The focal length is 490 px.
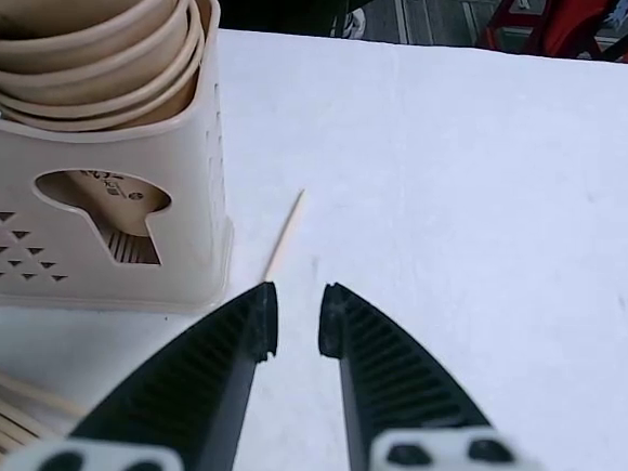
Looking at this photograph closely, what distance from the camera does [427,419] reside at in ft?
0.28

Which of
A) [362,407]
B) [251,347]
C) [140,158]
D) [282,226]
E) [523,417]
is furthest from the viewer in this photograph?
[282,226]

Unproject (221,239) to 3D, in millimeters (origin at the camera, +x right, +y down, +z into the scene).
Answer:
(-51, 2, 270)

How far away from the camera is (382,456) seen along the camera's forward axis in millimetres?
77

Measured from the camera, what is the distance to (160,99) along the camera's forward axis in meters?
0.15

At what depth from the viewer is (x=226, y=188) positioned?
332 mm

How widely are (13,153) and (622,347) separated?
0.33 m

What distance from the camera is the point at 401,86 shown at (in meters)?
0.40

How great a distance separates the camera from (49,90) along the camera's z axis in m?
0.13

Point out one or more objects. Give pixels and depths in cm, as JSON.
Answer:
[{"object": "beige basket", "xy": [97, 227], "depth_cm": 20.8}]

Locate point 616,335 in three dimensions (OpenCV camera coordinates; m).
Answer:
(0.182, 0.060, 0.305)

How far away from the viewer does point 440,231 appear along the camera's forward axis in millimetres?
331

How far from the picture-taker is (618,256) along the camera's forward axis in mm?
334

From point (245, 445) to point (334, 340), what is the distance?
15.8cm

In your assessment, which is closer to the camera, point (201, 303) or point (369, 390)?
point (369, 390)

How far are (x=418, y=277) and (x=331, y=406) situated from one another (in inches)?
3.82

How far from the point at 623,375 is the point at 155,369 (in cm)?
29.1

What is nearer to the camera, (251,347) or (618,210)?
(251,347)
